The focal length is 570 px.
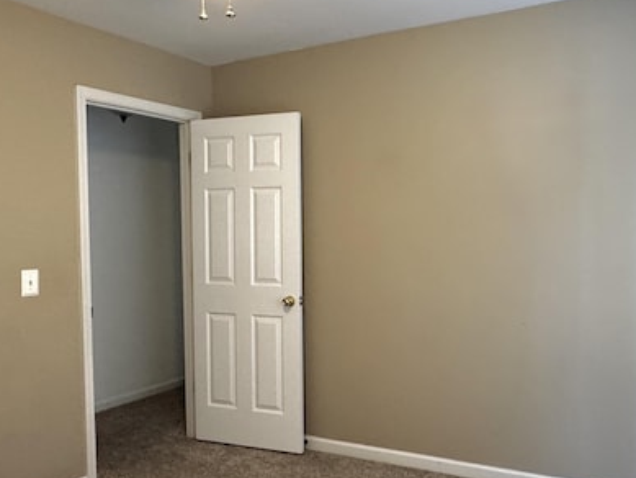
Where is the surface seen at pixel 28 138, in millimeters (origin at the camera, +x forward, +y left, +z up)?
(2876, 1365, 478)

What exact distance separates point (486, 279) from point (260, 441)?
1.70m

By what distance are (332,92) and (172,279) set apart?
2.48 metres

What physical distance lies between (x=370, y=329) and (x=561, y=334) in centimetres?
106

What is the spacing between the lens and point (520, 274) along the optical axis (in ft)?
9.04

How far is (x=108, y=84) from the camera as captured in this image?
10.6ft

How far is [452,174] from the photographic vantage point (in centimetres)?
294

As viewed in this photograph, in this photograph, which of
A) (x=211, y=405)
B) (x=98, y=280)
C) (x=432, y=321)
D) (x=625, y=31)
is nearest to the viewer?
(x=625, y=31)

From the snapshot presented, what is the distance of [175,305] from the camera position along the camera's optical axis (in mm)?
5083

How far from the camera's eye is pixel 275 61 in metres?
3.55

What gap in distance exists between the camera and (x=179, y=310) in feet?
16.8

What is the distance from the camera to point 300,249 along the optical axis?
336cm

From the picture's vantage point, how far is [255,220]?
3.46 metres

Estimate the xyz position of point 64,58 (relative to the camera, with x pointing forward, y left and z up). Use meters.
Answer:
(3.02, 1.26, 0.91)

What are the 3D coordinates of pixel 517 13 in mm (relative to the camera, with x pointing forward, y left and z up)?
(2739, -996, 1122)

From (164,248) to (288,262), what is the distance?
1973 mm

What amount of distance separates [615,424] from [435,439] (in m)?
0.94

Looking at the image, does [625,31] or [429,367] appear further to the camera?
[429,367]

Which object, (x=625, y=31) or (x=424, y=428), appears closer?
(x=625, y=31)

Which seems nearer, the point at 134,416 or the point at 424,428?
the point at 424,428

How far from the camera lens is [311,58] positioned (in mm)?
3404

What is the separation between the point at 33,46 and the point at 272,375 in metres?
2.12

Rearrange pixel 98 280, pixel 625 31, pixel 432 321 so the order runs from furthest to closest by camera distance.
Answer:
pixel 98 280 > pixel 432 321 > pixel 625 31
